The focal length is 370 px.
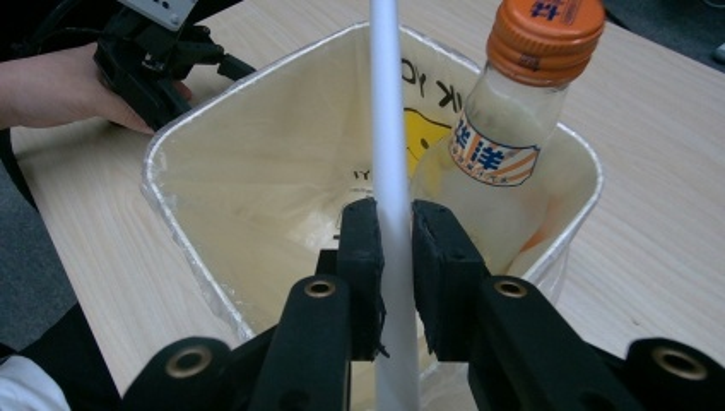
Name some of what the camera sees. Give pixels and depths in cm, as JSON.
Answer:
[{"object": "thin white stick", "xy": [389, 172], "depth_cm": 11.1}, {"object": "container", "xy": [259, 112], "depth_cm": 20.4}, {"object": "orange cap", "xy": [544, 41], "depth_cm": 9.4}]

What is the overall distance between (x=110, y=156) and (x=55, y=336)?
0.178 m

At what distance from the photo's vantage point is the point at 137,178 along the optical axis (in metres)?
0.344

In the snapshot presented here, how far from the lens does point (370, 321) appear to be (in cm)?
7.8

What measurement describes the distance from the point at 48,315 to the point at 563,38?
1232 millimetres

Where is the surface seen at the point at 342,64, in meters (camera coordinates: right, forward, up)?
(-0.011, 0.221, 0.084)

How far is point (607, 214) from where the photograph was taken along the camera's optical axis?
302mm

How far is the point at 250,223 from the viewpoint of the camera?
9.51 inches

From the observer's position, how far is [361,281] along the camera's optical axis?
7.5cm

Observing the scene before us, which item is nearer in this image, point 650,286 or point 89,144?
point 650,286

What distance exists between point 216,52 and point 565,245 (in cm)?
35.1

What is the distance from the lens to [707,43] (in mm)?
1312

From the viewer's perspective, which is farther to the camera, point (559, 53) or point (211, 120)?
point (211, 120)

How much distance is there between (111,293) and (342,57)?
0.819ft

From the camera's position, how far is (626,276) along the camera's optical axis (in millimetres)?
274

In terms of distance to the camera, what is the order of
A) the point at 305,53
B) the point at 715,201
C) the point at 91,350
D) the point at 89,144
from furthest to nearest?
the point at 89,144 > the point at 91,350 > the point at 715,201 > the point at 305,53

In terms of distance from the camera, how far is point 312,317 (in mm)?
62

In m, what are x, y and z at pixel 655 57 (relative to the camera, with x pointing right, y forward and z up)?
(0.316, 0.397, 0.159)
